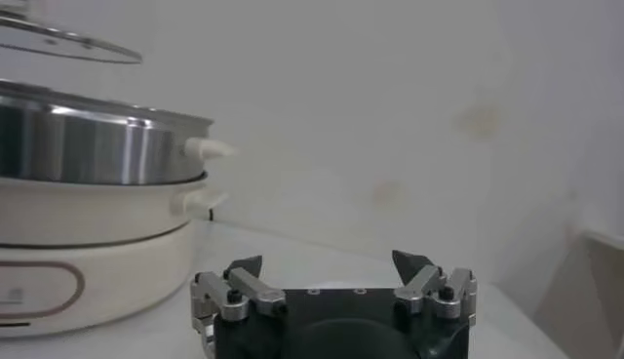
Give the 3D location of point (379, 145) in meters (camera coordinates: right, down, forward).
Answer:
(0.132, -0.077, 0.668)

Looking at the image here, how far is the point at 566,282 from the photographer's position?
66.2 cm

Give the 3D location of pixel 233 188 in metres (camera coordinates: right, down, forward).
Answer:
(-0.182, 0.012, 0.719)

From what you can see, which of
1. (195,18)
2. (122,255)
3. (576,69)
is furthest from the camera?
(195,18)

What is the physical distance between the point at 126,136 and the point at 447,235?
61.2 cm

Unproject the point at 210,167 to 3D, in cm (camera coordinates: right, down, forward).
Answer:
(-23.5, -3.6, 72.0)

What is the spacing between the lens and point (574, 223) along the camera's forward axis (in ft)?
2.11

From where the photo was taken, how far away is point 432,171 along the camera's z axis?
663mm

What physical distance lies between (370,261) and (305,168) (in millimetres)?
237

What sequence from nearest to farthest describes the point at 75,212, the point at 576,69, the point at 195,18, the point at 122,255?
the point at 75,212
the point at 122,255
the point at 576,69
the point at 195,18

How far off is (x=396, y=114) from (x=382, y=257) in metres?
0.30

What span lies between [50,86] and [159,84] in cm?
26.9

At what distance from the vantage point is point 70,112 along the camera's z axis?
0.871 ft

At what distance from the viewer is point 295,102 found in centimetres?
68.5

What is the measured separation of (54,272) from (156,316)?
0.382 feet

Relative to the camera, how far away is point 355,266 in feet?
2.05

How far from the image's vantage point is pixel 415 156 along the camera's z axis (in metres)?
0.66

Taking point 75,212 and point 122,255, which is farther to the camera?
point 122,255

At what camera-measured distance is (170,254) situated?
1.231 feet

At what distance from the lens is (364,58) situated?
64.8 cm

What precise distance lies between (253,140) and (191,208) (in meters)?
0.37

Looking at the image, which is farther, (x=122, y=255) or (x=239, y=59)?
(x=239, y=59)

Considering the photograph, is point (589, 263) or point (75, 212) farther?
point (589, 263)
